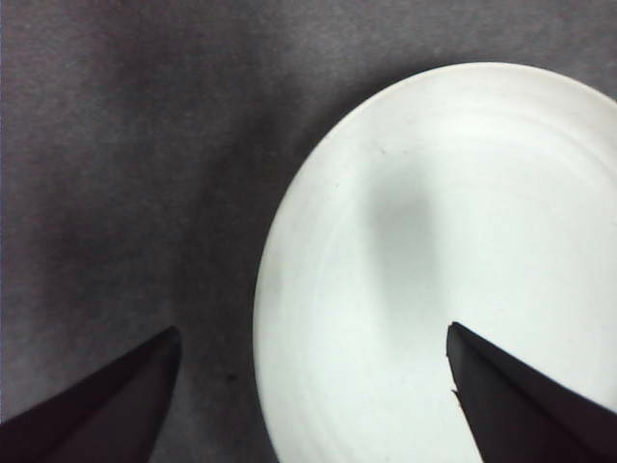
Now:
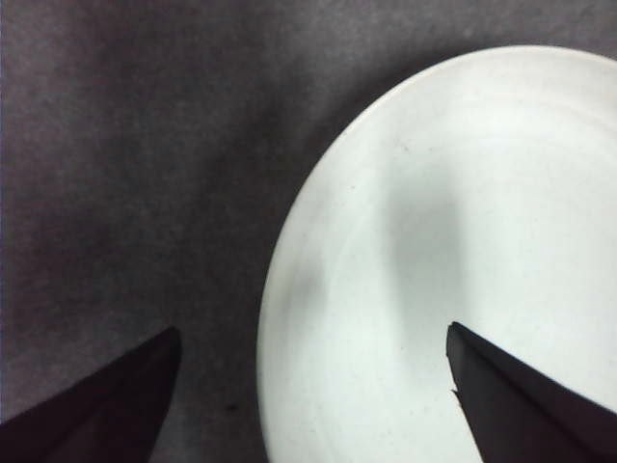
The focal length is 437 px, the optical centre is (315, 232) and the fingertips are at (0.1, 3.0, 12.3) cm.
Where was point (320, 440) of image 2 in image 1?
[310, 406]
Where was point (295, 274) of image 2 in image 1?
[286, 260]
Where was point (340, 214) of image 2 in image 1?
[326, 208]
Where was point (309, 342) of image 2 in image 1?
[299, 320]
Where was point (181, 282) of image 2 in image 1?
[188, 267]
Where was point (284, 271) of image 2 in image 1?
[276, 257]
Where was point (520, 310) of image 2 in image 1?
[487, 295]
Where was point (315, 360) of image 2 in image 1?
[305, 336]
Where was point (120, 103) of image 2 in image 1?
[137, 114]
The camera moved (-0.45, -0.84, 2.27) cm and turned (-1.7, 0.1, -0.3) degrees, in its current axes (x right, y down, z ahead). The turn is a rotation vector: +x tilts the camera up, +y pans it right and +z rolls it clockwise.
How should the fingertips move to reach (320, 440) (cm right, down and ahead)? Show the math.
Match in image 1: (310, 406)
Lens distortion: small
With the camera's turn undone = (310, 406) rotated by (1.7, -0.1, 0.3) degrees = (308, 391)
Shift in y = 391 - 440 = -49 px
Pixels from centre = 391 - 232 = 159 px
Depth = (focal length · move down - pixels from centre · move ahead) / shift = (437 · (-0.84) - 159 · 2.27) / (-49) = (-367.08 - 360.93) / (-49) = -728.01 / (-49) = 14.9 cm
Right of the camera = (x - centre x) · depth / focal length = (320 - 315) · 14.9 / 437 = 0.2 cm
Down from the camera = (y - centre y) · depth / focal length = (440 - 232) · 14.9 / 437 = 7.1 cm
From the fingertips = (right, down, depth) - fingertips = (0.2, 7.1, 14.9) - (0.1, 3.0, 12.3) = (0.1, 4.1, 2.6) cm
Between the fingers? no
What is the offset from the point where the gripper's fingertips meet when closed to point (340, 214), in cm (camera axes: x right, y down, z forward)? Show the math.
Match in image 1: (326, 208)
Lens distortion: small
With the camera's turn undone = (326, 208) rotated by (1.7, -0.1, 0.3) degrees = (325, 195)
Shift in y = 195 - 214 = -19 px
Pixels from centre = 195 - 232 = -37 px
Depth = (focal length · move down - pixels from centre · move ahead) / shift = (437 · (-0.84) - (-37) · 2.27) / (-19) = (-367.08 - (-83.99)) / (-19) = -283.09 / (-19) = 14.9 cm
Right of the camera = (x - centre x) · depth / focal length = (340 - 315) · 14.9 / 437 = 0.9 cm
Down from the camera = (y - centre y) · depth / focal length = (214 - 232) · 14.9 / 437 = -0.6 cm
From the fingertips = (right, down, depth) - fingertips = (0.9, -0.6, 14.9) - (0.1, 3.0, 12.3) = (0.8, -3.6, 2.6) cm
Between the fingers? no
